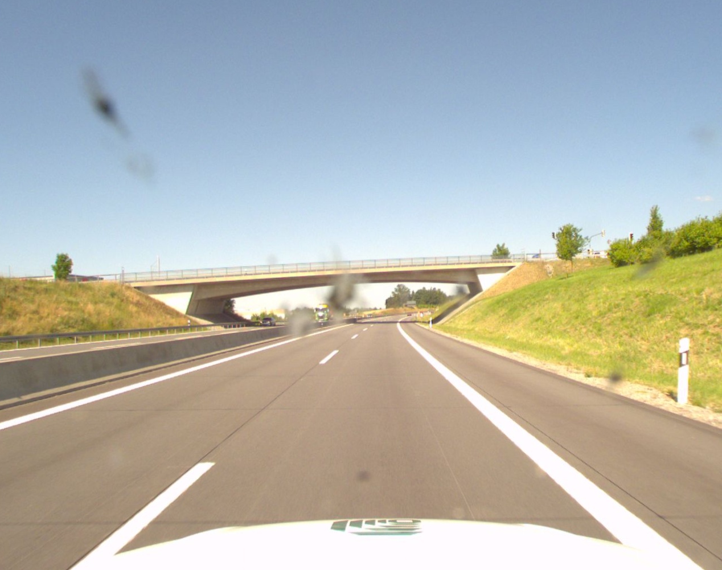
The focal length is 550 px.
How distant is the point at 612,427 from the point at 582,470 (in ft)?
7.28

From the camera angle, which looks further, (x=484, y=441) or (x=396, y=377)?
(x=396, y=377)

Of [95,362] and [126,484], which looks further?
[95,362]

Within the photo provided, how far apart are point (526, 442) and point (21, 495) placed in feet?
17.0

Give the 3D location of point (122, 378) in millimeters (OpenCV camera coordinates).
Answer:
(-5822, 2291, 13528)

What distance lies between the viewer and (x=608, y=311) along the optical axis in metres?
26.4

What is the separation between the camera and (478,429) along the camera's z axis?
7.09 m

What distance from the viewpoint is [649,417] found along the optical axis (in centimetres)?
772

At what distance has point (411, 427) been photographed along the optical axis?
718 cm

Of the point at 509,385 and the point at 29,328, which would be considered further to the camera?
the point at 29,328

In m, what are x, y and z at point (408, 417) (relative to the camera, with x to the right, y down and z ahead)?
(0.71, 1.92, 8.00)

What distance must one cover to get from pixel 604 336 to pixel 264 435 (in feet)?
66.0

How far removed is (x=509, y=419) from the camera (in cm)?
789

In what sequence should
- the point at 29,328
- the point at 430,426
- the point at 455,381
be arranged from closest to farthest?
the point at 430,426 → the point at 455,381 → the point at 29,328

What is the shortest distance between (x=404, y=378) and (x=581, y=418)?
548cm

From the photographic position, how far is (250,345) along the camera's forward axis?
89.0ft

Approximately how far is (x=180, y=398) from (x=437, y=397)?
184 inches

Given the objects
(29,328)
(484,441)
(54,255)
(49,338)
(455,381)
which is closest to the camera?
(484,441)

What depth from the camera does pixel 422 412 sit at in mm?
8367

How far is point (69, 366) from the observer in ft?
38.8

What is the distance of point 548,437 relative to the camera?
6.40 meters

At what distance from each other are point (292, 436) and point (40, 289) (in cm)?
5057

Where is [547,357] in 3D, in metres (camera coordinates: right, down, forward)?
(6.00, 2.32, 17.53)
